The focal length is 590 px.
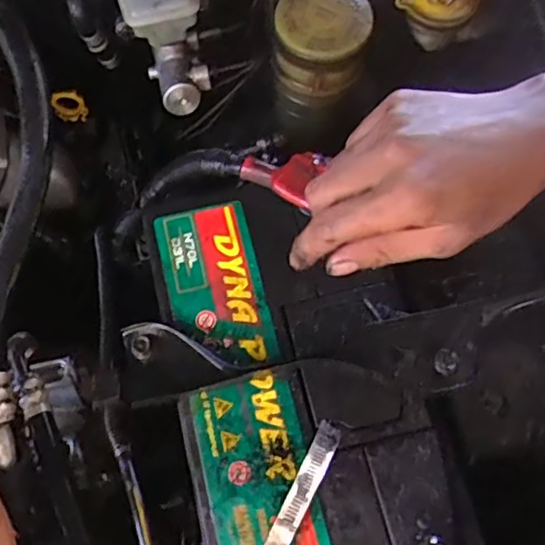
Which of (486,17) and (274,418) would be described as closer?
(274,418)

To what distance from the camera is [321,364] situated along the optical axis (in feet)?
1.262

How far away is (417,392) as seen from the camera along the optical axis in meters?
0.389

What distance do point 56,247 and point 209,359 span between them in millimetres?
293

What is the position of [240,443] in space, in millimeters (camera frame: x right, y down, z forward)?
(-21, 109, 382)

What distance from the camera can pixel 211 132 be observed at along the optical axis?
2.413ft

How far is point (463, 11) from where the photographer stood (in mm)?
492

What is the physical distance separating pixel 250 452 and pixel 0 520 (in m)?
0.152

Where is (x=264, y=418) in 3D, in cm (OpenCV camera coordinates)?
(-0.6, 9.5, 39.0)

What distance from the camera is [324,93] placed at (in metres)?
0.497

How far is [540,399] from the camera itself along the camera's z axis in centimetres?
49.9

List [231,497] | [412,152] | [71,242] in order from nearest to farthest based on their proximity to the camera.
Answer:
[412,152] → [231,497] → [71,242]

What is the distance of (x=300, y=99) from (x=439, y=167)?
224mm

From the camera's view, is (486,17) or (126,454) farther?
(486,17)

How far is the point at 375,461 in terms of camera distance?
1.257 ft

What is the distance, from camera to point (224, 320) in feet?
1.342

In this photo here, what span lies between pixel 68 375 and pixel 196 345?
0.130 meters

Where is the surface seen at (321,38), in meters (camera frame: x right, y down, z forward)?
(0.038, -0.183, 0.460)

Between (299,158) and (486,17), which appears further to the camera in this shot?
(486,17)

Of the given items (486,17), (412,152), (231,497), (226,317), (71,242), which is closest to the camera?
(412,152)

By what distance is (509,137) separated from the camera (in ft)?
1.069

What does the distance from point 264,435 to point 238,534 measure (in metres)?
0.060

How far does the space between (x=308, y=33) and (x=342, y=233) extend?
0.699 ft
